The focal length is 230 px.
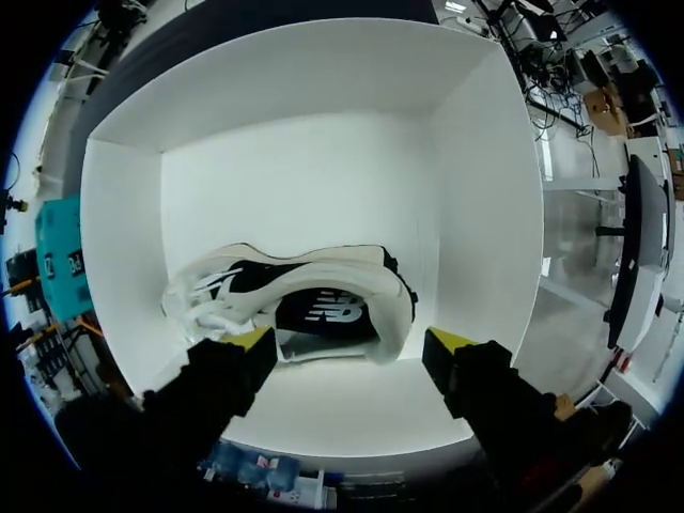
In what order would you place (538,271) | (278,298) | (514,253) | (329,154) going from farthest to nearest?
1. (329,154)
2. (278,298)
3. (514,253)
4. (538,271)

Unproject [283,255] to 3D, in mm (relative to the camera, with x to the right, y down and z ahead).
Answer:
(-69, 5, 240)

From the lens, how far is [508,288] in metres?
0.120

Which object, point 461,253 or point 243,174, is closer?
point 461,253

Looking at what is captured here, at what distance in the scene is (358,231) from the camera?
0.232 meters

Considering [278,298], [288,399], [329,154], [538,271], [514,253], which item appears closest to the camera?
[538,271]

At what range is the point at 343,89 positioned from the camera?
0.161 m

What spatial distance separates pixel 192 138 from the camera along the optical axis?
0.208 meters

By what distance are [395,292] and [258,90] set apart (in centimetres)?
20.1

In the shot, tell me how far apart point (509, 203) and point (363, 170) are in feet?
0.482

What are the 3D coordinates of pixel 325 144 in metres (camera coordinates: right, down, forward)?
(-0.023, -0.112, 0.218)

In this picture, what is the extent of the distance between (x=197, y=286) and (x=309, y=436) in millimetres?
167

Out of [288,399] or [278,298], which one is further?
[288,399]

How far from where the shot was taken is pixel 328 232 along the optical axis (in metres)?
0.234

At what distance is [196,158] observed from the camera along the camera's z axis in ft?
0.730

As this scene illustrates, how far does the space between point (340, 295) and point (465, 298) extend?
4.58 inches

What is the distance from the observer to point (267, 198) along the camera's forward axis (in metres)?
0.230

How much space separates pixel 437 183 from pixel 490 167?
0.090 meters

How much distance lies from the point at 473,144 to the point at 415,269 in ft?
0.467

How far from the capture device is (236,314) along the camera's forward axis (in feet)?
0.479

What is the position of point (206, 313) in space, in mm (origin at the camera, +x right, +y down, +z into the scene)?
(-114, 51, 152)

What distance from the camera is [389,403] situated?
0.565ft

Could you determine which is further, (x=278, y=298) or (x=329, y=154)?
(x=329, y=154)
